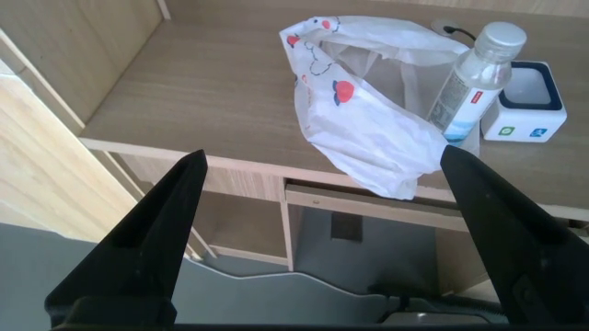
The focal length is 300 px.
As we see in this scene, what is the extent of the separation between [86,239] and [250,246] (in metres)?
0.601

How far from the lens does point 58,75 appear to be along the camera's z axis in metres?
0.422

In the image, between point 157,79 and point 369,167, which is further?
point 157,79

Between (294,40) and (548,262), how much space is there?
1.348ft

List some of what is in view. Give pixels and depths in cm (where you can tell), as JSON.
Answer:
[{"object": "clear bottle", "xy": [474, 78]}, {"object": "shopping bag", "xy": [368, 119], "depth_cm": 34.7}]

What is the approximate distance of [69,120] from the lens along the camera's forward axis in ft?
1.494

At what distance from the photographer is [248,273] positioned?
3.380 feet

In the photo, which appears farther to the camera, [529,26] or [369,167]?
[529,26]

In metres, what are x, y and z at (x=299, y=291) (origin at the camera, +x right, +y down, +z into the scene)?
(0.021, 0.399, 0.997)

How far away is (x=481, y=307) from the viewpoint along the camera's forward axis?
916 millimetres

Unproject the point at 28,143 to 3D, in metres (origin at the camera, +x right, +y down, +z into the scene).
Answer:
(-0.456, -0.048, 0.515)

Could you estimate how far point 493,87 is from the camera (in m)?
0.306

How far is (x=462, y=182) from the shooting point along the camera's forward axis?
4.40 inches

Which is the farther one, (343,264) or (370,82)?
(343,264)

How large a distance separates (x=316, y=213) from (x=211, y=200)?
0.392 metres

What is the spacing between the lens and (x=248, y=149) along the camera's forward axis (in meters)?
0.446

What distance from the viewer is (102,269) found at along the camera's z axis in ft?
0.241

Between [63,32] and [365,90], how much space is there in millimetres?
425
